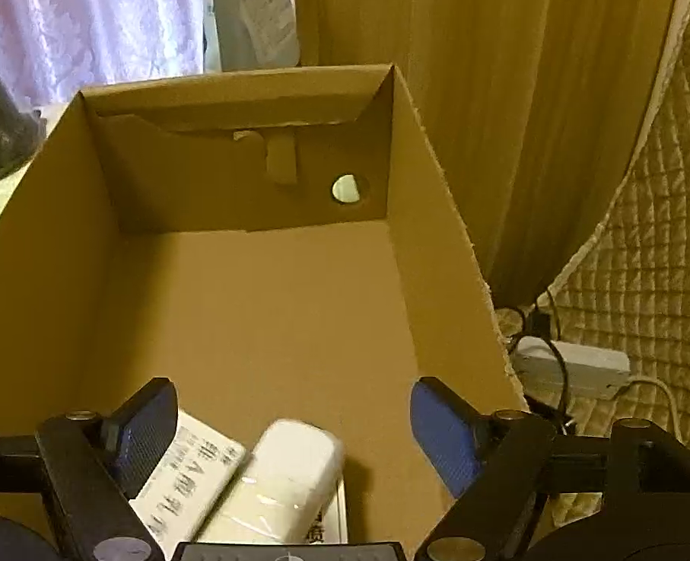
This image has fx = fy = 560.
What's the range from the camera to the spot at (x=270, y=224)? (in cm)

Somewhere near 41.7 centimeters.

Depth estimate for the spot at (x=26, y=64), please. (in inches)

Roughly 50.6 inches from the viewpoint.

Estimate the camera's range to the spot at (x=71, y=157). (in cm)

31.7 centimeters, roughly.

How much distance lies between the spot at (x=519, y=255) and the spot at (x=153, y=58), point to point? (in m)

Roughly 1.057 meters in a straight line.

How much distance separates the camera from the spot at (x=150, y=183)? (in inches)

15.0 inches, roughly.

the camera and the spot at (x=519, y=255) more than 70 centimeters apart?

yes

